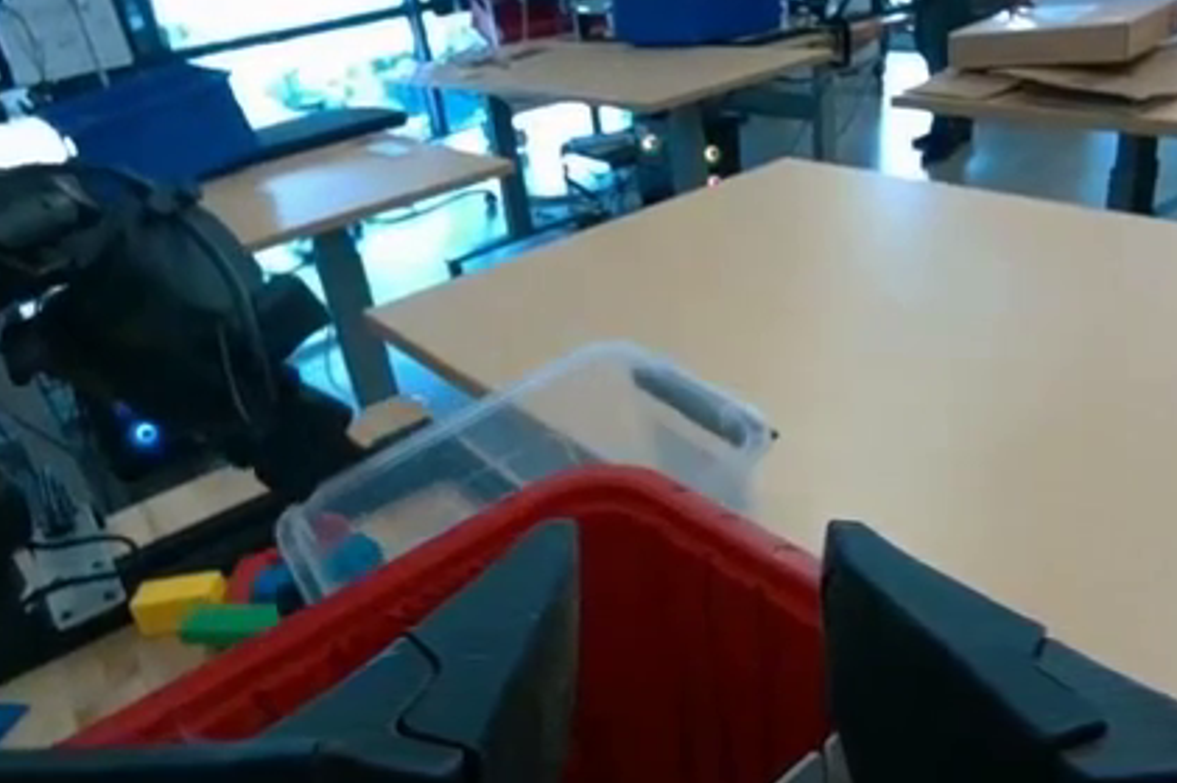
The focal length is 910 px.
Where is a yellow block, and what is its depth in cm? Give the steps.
Pixel: (171, 597)
Endpoints: (133, 610), (221, 598)
Size in the image = sqrt((221 - 133)^2 + (610 - 598)^2) = 89 px
True size: about 6.4 cm
Depth = focal length * true size / size in the image = 910 * 6.4 / 89 = 65.4 cm
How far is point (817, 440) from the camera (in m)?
0.718
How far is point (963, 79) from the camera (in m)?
1.665
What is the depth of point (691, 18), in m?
3.076
